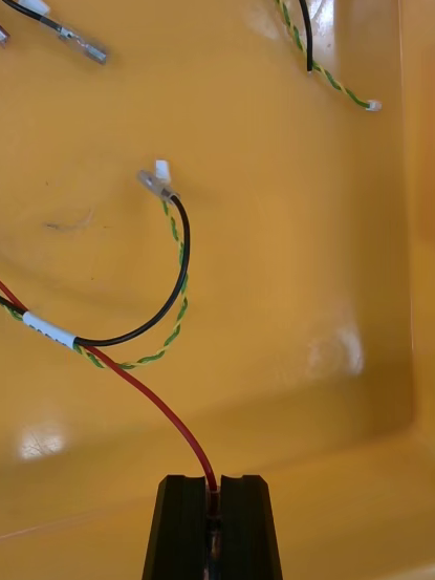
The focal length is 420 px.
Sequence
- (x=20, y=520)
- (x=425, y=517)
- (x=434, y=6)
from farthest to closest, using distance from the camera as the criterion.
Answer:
(x=20, y=520) → (x=425, y=517) → (x=434, y=6)

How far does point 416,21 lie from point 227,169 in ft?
0.288

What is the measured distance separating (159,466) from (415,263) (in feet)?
0.506

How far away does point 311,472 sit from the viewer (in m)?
0.204

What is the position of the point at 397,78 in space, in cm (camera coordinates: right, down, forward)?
(7.2, -8.4, 16.3)

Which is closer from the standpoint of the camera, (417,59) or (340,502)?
(417,59)

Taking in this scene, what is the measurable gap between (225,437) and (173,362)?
0.049m

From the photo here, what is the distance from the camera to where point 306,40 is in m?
0.153

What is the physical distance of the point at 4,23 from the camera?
0.136 m

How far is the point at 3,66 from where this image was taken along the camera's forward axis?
14.0 centimetres

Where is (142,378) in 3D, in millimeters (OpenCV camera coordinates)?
(-34, 39, 185)

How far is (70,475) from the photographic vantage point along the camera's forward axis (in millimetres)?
195

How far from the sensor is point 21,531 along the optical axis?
7.84 inches

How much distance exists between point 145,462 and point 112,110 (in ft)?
0.513

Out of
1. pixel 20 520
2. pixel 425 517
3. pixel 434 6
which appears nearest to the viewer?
pixel 434 6

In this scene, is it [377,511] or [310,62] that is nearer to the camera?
[310,62]

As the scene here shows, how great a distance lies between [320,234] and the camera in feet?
0.586

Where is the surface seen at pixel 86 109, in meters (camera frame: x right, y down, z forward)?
(-0.048, -0.065, 0.149)

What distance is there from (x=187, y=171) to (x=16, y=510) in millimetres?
177

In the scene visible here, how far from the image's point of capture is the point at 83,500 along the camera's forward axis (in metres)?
0.200

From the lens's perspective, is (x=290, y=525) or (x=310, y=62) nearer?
(x=310, y=62)

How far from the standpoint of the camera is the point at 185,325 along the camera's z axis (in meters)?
0.181

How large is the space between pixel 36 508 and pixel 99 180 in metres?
0.158
